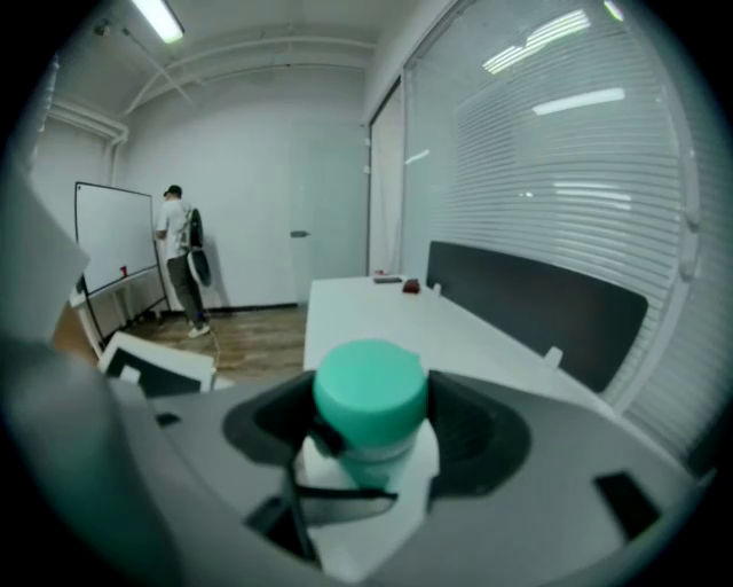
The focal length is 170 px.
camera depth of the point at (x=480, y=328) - 0.52 m.
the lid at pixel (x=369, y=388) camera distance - 0.07 m.
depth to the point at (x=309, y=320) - 0.57 m.
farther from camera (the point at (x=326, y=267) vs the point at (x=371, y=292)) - The point at (x=326, y=267).
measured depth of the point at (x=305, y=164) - 1.66 m.
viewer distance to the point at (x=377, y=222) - 2.27 m.
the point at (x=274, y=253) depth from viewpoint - 2.03 m.
